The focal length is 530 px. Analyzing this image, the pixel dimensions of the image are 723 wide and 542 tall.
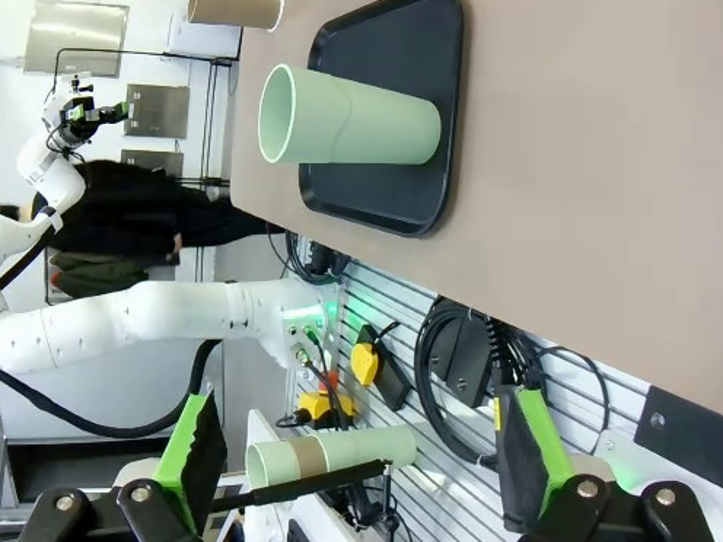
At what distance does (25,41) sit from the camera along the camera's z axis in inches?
125.68

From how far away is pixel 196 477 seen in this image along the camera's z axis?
0.357 feet

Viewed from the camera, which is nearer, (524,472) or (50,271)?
(524,472)

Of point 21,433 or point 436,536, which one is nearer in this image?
point 436,536

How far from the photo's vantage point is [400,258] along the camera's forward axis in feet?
1.841

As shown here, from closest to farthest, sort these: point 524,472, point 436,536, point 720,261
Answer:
point 524,472 < point 720,261 < point 436,536

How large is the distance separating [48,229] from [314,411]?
0.685m

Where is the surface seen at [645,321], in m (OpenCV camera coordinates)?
(0.188, 0.034, 0.314)

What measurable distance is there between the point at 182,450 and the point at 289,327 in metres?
0.884

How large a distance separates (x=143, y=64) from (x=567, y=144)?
4.057m

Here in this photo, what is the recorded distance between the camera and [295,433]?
3.922 feet

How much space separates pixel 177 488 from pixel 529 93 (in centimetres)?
39.1

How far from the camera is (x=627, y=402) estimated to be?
47.1 centimetres

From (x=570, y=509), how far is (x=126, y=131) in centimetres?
423.7

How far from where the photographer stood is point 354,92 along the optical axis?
1.451 feet

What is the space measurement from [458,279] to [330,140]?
172 mm

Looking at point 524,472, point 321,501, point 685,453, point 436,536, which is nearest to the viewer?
point 524,472

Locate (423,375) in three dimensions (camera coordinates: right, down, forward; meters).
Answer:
(0.089, 0.150, 0.744)

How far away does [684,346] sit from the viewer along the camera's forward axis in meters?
0.288

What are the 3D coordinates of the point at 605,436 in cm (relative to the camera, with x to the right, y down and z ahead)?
(25.3, 17.2, 48.7)

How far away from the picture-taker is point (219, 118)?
13.214ft

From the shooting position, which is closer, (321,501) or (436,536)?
(436,536)

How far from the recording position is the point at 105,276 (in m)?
3.626
